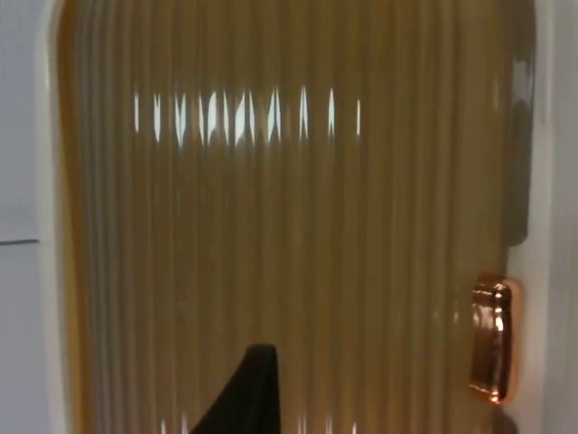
camera to the spot at pixel (261, 409) distance pls
(in millimeters)
Answer:
89 millimetres
camera to the spot at pixel (36, 345) distance pls
(in millimeters)
Answer:
480 millimetres
camera to the spot at pixel (496, 386) distance pls
(in millimeters)
Answer:
192 millimetres
camera to the spot at pixel (518, 138) distance pls
(in millimeters)
Answer:
189 millimetres
camera to the spot at pixel (497, 409) distance pls
(in millimeters)
Answer:
197 millimetres
camera to the spot at pixel (37, 238) distance pls
(in millimeters)
Answer:
474 millimetres
I want to know how far the spot at pixel (37, 238) is from the spot at pixel (36, 345). (in millimeters)
Answer:
93 millimetres
From where this photo was taken, how far away is the spot at pixel (497, 109)? (in millimeters)
Answer:
187 millimetres
